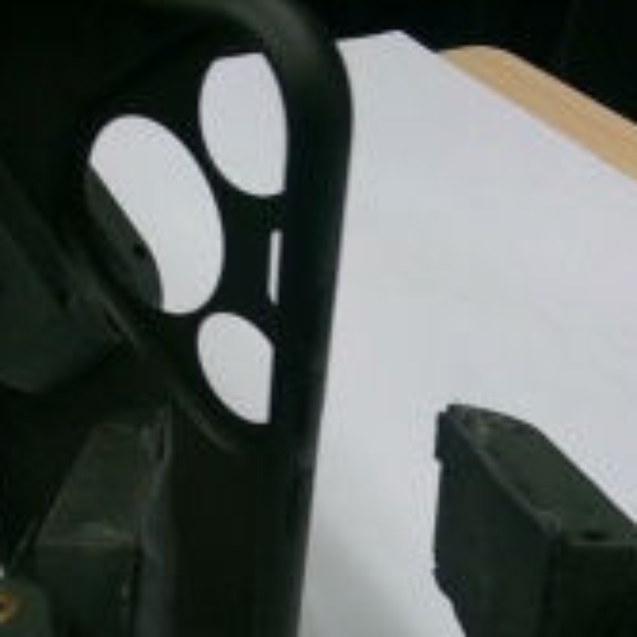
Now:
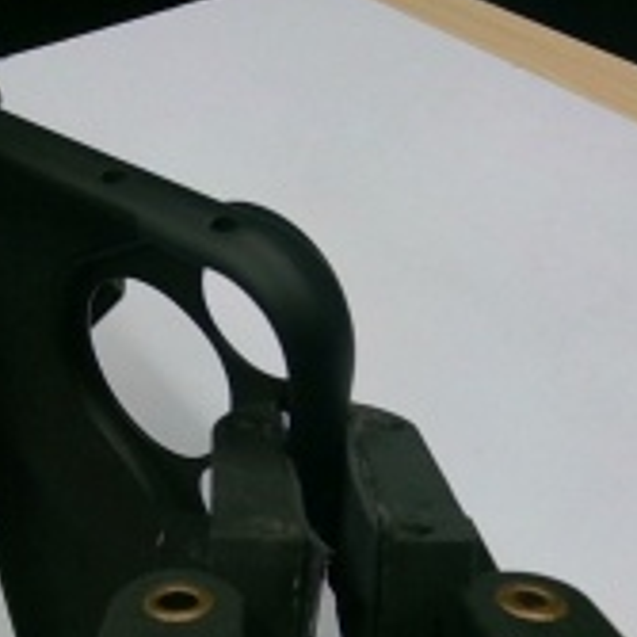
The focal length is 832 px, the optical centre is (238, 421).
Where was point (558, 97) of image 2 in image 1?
out of view
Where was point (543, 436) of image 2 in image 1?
hidden
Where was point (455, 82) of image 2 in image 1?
[537, 165]
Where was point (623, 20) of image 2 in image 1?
out of view
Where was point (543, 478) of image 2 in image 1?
hidden
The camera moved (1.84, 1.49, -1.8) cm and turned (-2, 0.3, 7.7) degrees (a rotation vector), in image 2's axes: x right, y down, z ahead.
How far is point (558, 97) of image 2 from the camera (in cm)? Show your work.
Same point in image 1: out of view, so can't triangulate
Depth by eye ≈ 46.8 cm
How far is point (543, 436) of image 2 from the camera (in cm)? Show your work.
Same point in image 1: hidden, so can't triangulate
Depth by eye ≈ 29.8 cm
